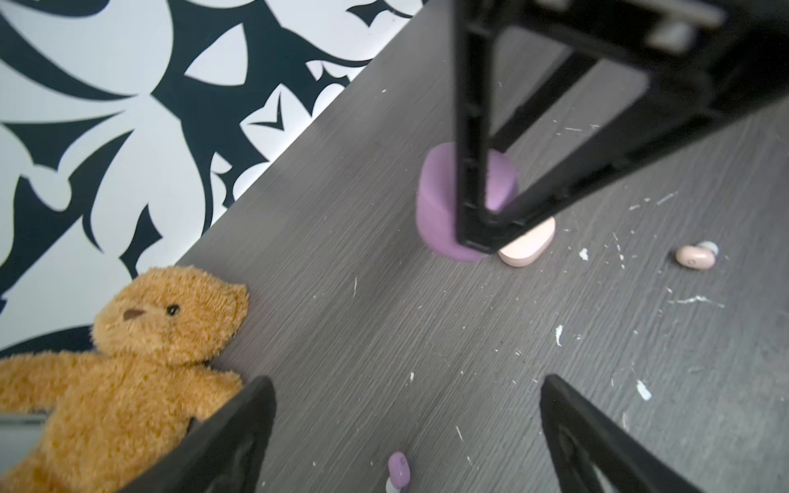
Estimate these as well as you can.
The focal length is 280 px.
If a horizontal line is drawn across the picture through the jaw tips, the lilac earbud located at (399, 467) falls below it.
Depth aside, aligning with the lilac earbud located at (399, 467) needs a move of 0.00 meters left and 0.17 meters down.
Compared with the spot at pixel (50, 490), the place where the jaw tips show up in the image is higher.
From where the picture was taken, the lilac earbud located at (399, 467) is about 0.22 meters away.
